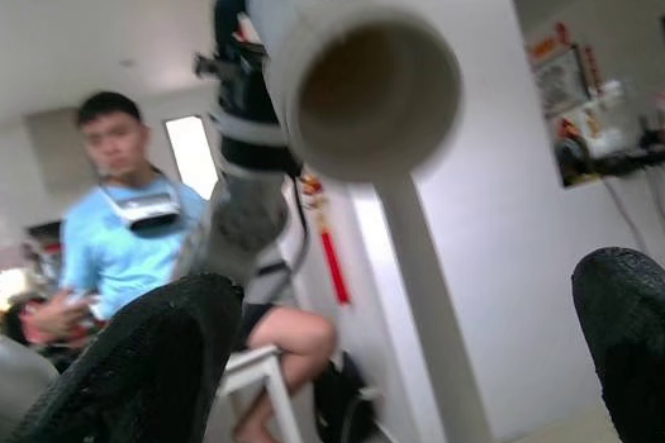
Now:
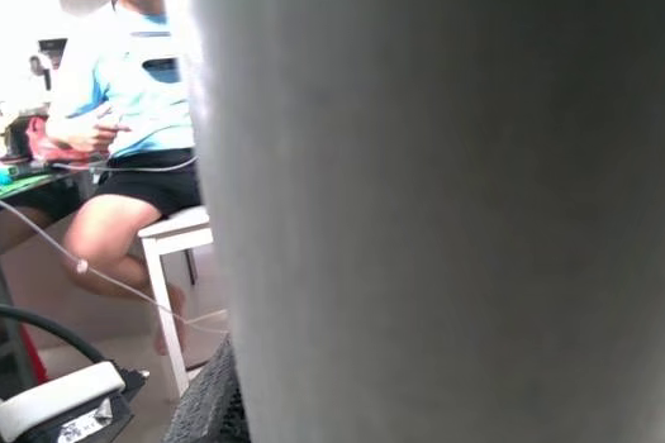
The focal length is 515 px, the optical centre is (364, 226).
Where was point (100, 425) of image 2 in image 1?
out of view
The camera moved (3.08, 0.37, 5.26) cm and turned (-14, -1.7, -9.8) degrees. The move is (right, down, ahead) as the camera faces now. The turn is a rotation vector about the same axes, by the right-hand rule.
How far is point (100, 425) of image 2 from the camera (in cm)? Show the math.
Match in image 1: out of view, so can't triangulate
Estimated depth ≈ 20.6 cm
